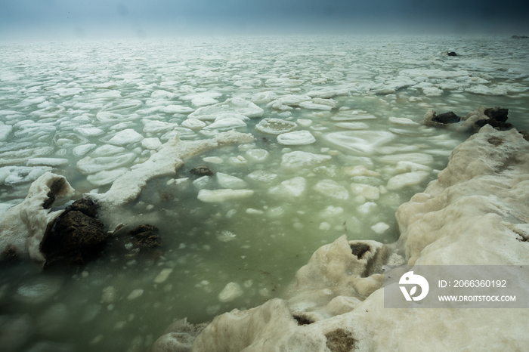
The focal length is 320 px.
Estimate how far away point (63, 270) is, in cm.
293.8
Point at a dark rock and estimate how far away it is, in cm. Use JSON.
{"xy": [74, 234], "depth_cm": 305.9}
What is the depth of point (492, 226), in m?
2.182
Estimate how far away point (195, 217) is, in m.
3.563
